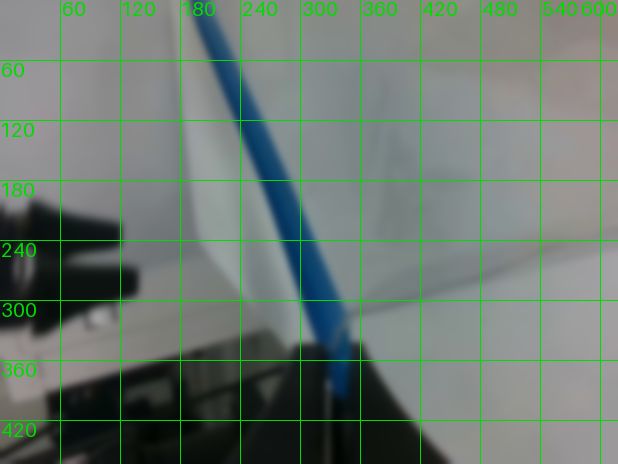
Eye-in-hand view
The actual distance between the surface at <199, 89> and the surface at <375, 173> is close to 0.354 m.
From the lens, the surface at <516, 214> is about 0.272 m away.
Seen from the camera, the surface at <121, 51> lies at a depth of 0.727 m.
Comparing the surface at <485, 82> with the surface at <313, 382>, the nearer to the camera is the surface at <313, 382>.
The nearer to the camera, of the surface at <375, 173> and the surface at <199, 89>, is the surface at <375, 173>.
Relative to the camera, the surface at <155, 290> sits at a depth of 1.248 m.
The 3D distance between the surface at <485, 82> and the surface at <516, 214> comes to 0.062 m.
